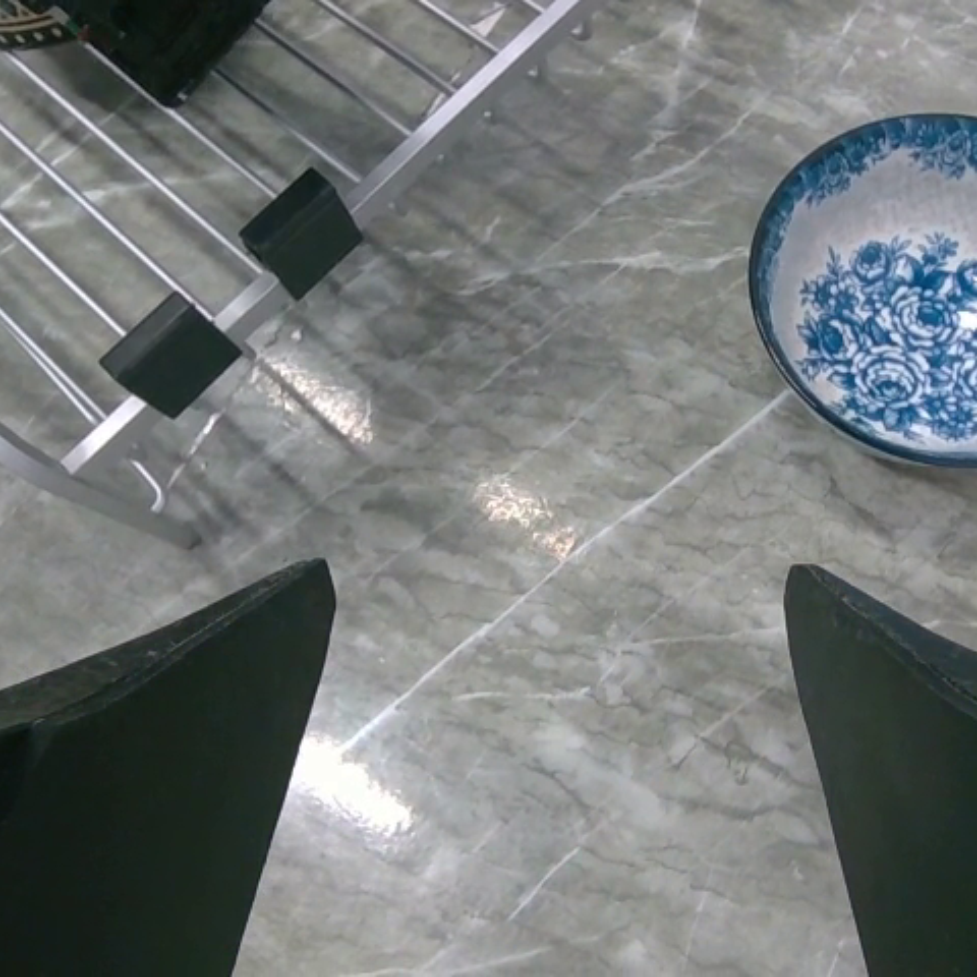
[request] Which is nearer the fingertip pads, the dish rack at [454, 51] or the white-and-blue bowl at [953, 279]?
[reply] the white-and-blue bowl
